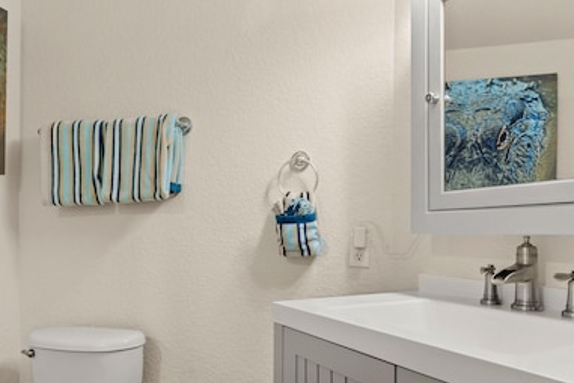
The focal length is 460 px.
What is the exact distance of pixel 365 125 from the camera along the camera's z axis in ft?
5.21

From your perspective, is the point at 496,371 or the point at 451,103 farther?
the point at 451,103

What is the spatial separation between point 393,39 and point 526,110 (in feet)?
1.85

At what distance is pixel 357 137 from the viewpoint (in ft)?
5.22

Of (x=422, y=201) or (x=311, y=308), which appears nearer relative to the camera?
(x=311, y=308)

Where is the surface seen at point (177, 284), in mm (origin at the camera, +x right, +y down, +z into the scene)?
(-428, 363, 1749)

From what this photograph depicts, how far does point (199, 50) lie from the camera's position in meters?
1.82

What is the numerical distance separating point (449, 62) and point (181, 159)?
3.23 feet

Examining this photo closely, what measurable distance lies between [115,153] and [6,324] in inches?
35.1

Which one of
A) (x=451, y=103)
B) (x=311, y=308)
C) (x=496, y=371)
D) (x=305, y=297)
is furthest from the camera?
(x=305, y=297)

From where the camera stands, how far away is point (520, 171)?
1.16 meters

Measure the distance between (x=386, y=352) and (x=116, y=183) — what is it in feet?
4.09

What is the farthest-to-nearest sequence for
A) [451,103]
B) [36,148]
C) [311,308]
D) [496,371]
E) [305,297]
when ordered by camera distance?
[36,148] > [305,297] > [451,103] > [311,308] > [496,371]

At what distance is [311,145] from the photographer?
64.7 inches

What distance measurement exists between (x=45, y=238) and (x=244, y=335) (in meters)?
0.97

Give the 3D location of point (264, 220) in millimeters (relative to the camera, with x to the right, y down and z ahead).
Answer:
(-83, 112, 1674)

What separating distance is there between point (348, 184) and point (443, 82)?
1.45 feet

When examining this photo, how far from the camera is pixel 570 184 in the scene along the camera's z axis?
102cm

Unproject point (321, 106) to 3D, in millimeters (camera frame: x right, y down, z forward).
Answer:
(120, -291, 1643)

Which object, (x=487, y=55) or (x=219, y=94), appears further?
(x=219, y=94)

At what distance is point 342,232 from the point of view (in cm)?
158

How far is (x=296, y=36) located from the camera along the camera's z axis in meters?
1.70

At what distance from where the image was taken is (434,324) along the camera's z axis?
1208 millimetres
